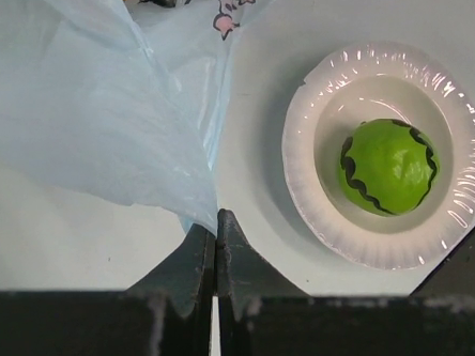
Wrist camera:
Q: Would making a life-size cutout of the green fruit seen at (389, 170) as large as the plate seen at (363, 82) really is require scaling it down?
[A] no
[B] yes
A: A
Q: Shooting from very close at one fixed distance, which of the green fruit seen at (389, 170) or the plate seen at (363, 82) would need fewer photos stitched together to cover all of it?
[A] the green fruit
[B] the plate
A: A
